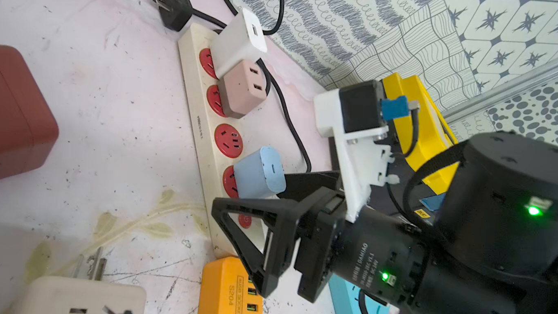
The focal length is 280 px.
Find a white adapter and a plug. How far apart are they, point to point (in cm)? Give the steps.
White adapter: at (240, 44), depth ≈ 28.0 cm
Plug: at (242, 90), depth ≈ 27.5 cm
Gap across the image ≈ 4.6 cm
Depth gap = 28.0 − 27.5 = 0.5 cm
Distance = √(gap across the image² + depth gap²) = √(4.6² + 0.5²) = 4.6 cm
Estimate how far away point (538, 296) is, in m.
0.159
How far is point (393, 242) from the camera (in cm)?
19.1
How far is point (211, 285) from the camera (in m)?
0.238
